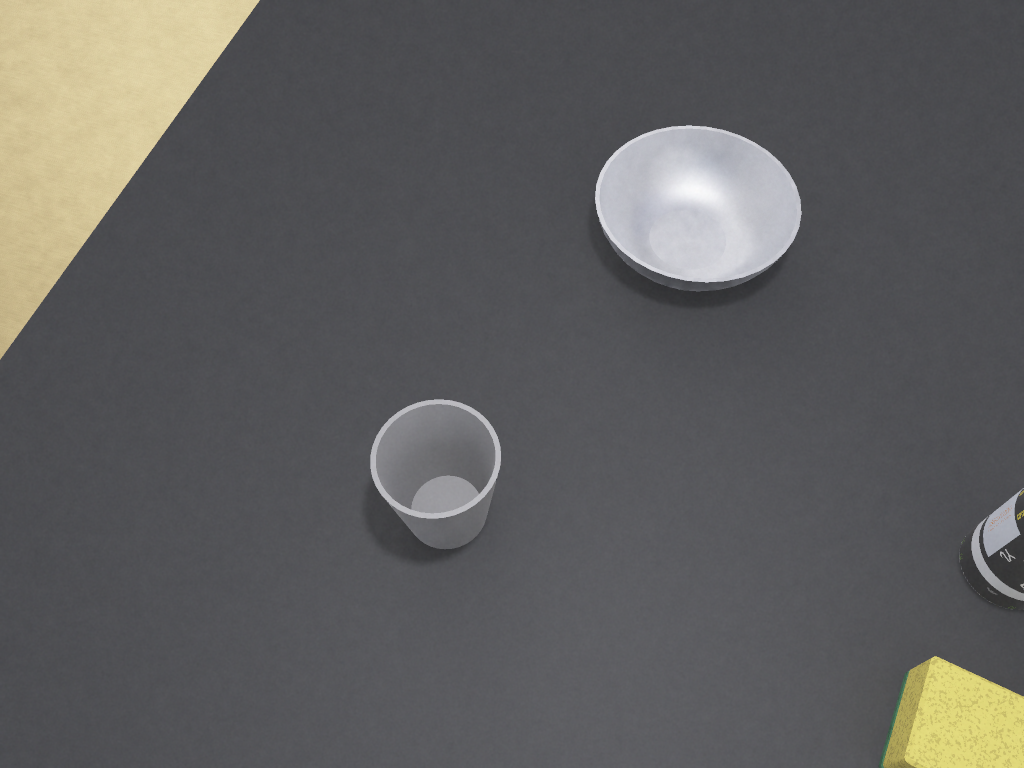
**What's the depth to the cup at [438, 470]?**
approx. 55.3 centimetres

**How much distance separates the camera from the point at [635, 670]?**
approx. 50.1 centimetres

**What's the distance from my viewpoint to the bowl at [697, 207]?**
approx. 66.5 centimetres

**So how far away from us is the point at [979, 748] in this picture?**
approx. 44.1 centimetres

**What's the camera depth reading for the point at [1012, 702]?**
approx. 45.1 centimetres

